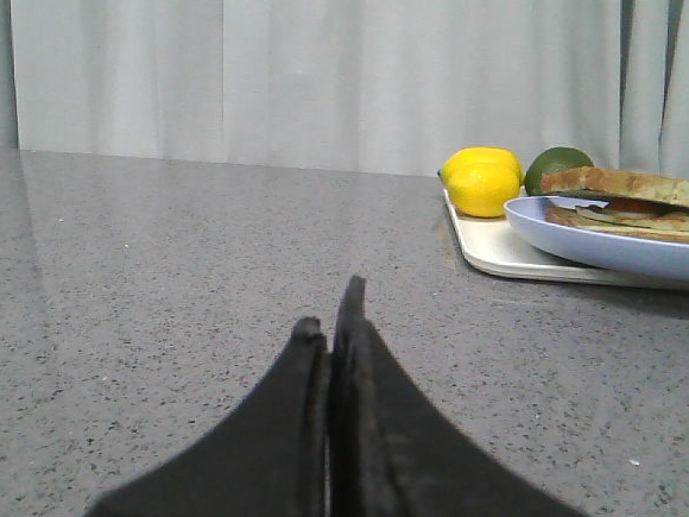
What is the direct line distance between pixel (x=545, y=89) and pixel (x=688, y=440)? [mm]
~562 mm

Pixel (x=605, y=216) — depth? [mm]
~479 mm

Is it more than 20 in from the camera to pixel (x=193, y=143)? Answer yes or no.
yes

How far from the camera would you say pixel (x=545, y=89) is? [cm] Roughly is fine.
~74 cm

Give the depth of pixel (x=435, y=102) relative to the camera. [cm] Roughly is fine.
~75 cm

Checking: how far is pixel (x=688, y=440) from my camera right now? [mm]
~277 mm

